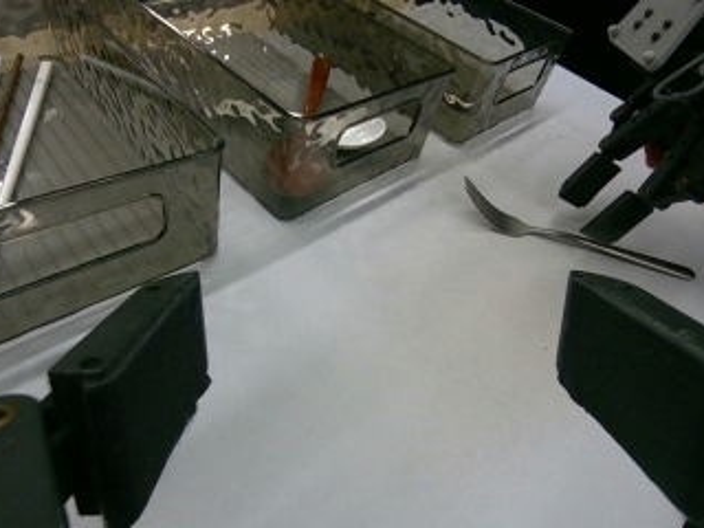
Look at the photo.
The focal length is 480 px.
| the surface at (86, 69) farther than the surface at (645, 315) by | 0.260 meters. |
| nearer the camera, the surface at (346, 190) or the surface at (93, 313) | The surface at (93, 313). |
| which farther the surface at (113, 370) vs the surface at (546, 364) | The surface at (546, 364). |
